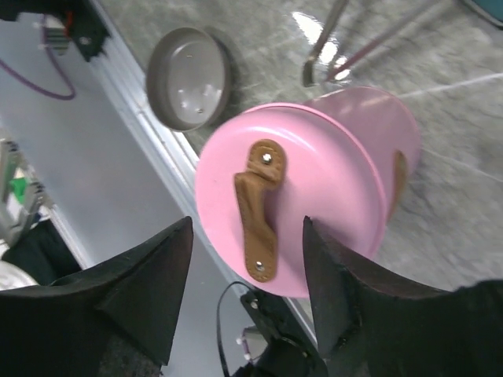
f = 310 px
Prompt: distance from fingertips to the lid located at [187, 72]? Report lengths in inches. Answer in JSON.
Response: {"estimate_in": 10.9}

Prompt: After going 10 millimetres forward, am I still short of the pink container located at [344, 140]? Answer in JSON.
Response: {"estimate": true}

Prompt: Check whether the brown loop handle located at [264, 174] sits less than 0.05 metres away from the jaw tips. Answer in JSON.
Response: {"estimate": true}

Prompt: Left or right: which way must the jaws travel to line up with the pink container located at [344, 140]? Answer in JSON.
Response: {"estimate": "right"}

